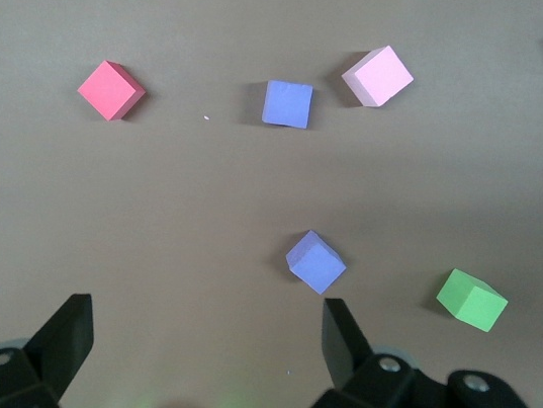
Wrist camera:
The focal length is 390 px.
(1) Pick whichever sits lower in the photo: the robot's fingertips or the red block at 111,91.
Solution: In the photo, the robot's fingertips appear lower than the red block at 111,91.
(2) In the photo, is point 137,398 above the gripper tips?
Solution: No.
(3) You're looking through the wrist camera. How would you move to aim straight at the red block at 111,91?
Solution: Needs 16.0cm to the left and 13.7cm up to point at the red block at 111,91.
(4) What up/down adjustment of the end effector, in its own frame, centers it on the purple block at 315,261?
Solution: For the arm to point straight at the purple block at 315,261, its up/down shift in the end effector's frame is 10.9cm down.
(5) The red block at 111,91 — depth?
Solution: Maybe 54.7cm.
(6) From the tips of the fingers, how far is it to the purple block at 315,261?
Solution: 43.8cm from the fingertips.
